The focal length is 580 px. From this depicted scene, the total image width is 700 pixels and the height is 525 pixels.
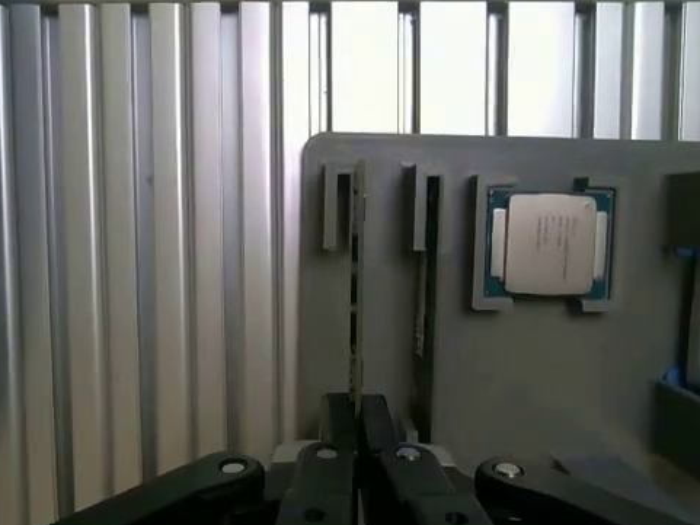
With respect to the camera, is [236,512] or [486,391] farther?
[486,391]

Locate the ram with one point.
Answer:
(355,288)

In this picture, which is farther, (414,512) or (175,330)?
(175,330)

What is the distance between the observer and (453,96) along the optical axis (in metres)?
0.260

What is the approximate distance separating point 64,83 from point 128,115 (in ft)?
0.106

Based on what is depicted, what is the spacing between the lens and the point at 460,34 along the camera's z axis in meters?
0.259

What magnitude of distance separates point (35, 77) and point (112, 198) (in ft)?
0.212

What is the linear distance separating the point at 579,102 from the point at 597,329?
10.3 cm

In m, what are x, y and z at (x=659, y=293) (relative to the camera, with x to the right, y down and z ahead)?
(0.137, 0.013, 0.265)

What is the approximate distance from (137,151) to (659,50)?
24.2 centimetres

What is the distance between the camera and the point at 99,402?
256 mm

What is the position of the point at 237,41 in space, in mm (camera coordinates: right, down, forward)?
(-51, -100, 254)

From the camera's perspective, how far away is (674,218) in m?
0.257

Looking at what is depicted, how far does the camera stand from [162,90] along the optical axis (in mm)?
250

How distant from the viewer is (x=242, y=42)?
0.252 m

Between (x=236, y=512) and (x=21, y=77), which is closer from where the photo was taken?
(x=236, y=512)

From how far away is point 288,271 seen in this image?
0.258m

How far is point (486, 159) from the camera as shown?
0.838ft
